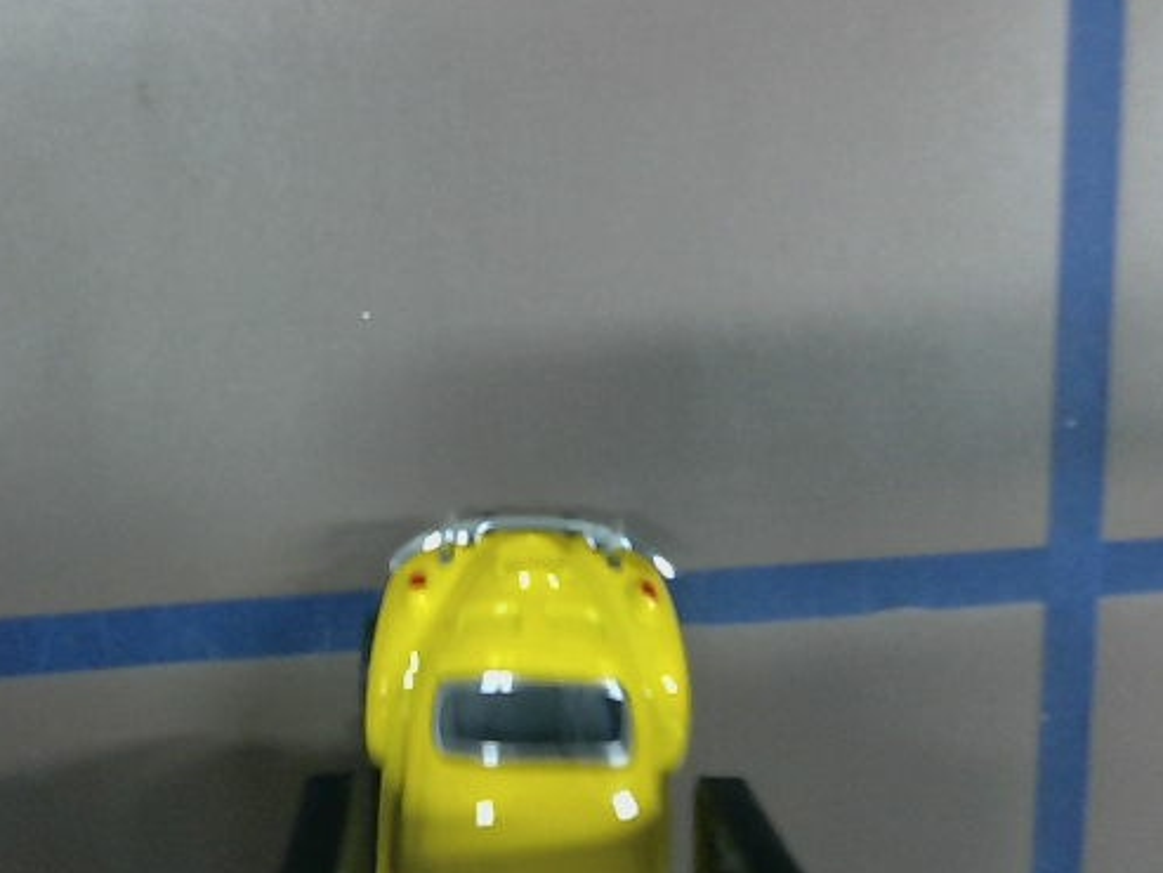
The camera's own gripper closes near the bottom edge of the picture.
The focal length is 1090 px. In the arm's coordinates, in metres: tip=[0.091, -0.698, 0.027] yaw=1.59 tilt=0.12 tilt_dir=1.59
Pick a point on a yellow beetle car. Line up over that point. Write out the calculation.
Yellow beetle car: pixel (529, 668)
Spot straight below the gripper: (523, 840)
Offset right in the image ≈ 0.000 m
Offset up in the image ≈ 0.028 m
Image right, in the arm's axes = (cos(yaw), sin(yaw)) = (cos(1.59), sin(1.59)) = (-0.019, 1.000)
Image up, in the arm's axes = (-sin(yaw), cos(yaw)) = (-1.000, -0.019)
Move = offset right * image right + offset up * image up = 0.000 * (-0.019, 1.000) + 0.028 * (-1.000, -0.019) = (-0.028, -0.001) m
New position = tip + move = (0.091, -0.698) + (-0.028, -0.001) = (0.063, -0.699) m
Distance to move = sqrt((-0.028)^2 + (-0.001)^2) = 0.028 m
Lined up before the move (within 0.02 m)? 0.028 >= 0.02, so no
